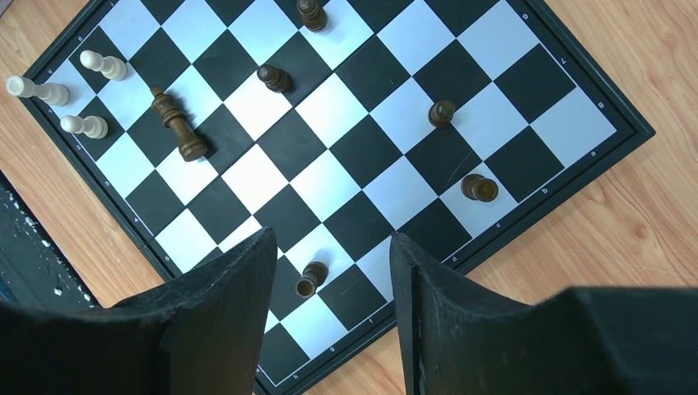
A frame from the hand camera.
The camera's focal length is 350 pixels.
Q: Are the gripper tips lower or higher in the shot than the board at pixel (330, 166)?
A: lower
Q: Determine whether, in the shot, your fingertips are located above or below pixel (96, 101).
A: below
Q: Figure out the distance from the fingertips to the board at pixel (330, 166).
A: 9.6 centimetres
